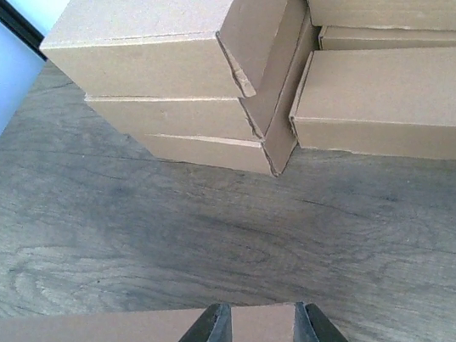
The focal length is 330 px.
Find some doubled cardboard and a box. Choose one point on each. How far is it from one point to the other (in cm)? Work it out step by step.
Doubled cardboard: pixel (408, 14), depth ≈ 32.5 cm
Box: pixel (410, 102), depth ≈ 30.3 cm
Offset across the image ≈ 9.4 cm
Depth offset = 32.5 - 30.3 = 2.2 cm
Total distance = √(offset across the image² + depth offset²) = √(9.4² + 2.2²) = 9.7 cm
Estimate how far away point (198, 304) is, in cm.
34.7
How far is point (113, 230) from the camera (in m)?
0.425
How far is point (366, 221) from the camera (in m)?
0.325
